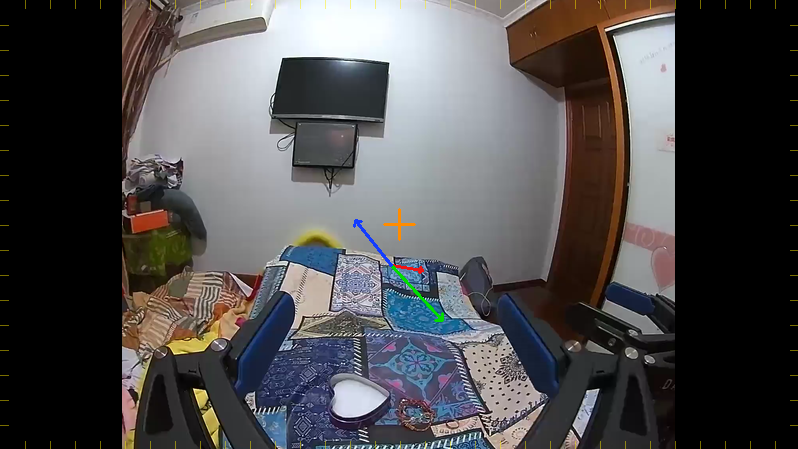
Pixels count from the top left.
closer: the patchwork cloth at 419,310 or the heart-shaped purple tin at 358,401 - the heart-shaped purple tin
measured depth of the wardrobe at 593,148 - 152 centimetres
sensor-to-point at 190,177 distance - 125 centimetres
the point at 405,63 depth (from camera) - 146 centimetres
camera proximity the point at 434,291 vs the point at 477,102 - the point at 434,291
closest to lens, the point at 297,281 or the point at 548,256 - the point at 297,281
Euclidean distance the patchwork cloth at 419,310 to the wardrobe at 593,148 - 201 centimetres
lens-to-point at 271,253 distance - 152 centimetres
